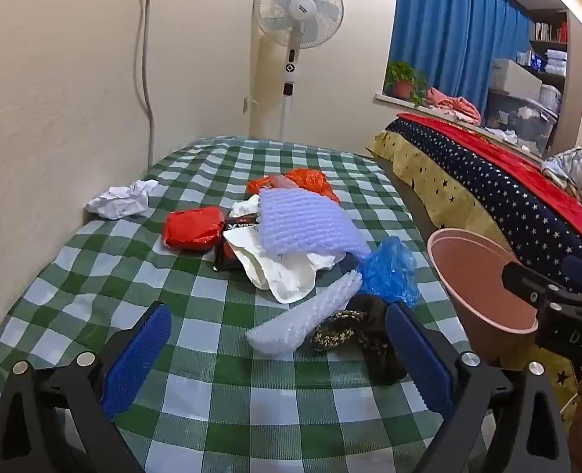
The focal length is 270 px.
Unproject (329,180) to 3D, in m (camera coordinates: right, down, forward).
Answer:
(0.075, -0.107, 0.511)

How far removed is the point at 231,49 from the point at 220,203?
2.451 ft

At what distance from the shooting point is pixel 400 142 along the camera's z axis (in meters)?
0.977

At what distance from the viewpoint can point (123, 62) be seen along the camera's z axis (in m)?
0.273

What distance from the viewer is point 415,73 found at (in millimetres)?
1611

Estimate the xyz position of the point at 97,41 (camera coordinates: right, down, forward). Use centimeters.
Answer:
(-23.5, -23.8, 20.0)

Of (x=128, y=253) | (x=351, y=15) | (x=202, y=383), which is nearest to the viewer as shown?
(x=202, y=383)

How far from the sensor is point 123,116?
12.59 inches

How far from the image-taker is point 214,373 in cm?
17.7

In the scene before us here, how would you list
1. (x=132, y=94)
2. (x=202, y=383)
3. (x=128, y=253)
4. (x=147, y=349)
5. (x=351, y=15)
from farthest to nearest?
(x=351, y=15) > (x=132, y=94) > (x=128, y=253) > (x=202, y=383) > (x=147, y=349)

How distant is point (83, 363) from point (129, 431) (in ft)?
0.380

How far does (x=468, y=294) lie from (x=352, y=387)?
435 mm

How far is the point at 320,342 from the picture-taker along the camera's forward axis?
197mm

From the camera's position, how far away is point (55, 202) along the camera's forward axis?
0.217 m

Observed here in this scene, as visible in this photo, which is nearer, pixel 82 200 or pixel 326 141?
pixel 82 200

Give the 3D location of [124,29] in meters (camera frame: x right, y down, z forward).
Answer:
(-0.230, -0.289, 0.240)

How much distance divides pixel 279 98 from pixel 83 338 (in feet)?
5.278

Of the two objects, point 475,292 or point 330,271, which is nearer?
point 330,271

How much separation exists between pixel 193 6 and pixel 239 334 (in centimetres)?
63.8

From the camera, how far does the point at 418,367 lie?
0.078m

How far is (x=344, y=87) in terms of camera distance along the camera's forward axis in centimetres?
143.7

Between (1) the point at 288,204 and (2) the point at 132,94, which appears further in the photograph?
(2) the point at 132,94

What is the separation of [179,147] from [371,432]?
0.628 meters
